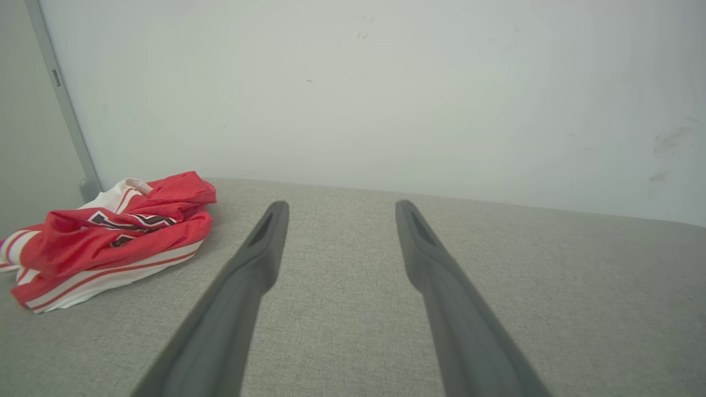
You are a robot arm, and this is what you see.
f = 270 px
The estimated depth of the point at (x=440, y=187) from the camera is 68 cm.
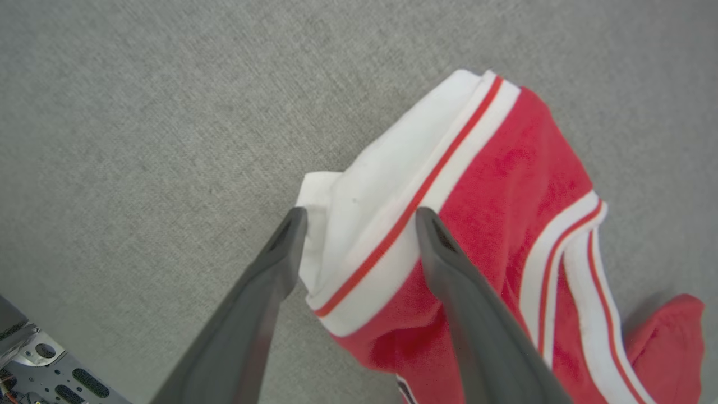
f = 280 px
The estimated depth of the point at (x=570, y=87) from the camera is 14 cm.
